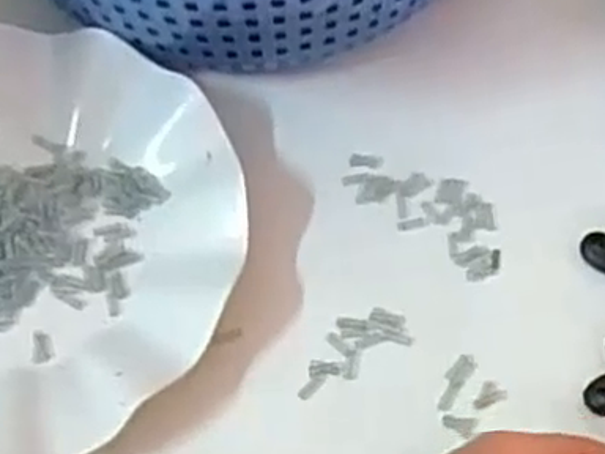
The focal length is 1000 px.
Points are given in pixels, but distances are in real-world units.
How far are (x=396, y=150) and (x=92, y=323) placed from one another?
141 millimetres

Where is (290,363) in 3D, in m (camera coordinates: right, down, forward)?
(-0.004, 0.051, 0.370)

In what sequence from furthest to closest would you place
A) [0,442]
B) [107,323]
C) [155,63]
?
[155,63], [107,323], [0,442]

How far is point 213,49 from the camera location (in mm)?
408

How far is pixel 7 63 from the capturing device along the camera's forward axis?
0.43 m

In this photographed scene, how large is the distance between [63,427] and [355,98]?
0.605 feet

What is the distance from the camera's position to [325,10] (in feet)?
1.27

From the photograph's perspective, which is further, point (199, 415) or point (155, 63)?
point (155, 63)

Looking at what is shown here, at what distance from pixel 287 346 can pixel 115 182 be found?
0.10m

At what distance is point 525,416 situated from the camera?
35.4 cm

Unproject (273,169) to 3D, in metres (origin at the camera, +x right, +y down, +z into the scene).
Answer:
(-0.012, -0.023, 0.413)

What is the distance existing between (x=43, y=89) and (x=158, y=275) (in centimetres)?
10.1

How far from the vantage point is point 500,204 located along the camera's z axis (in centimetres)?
40.0

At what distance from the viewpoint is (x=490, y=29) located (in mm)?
448

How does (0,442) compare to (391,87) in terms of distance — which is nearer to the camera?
(0,442)

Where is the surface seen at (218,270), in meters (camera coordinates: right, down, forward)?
(-0.031, 0.016, 0.376)

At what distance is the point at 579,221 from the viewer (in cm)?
39.2

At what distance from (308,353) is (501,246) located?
0.289 ft

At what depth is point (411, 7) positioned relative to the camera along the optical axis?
0.42 m

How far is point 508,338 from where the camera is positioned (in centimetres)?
37.1

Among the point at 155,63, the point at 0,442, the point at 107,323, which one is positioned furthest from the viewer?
the point at 155,63

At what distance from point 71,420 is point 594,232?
210 millimetres

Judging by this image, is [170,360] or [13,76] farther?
[13,76]
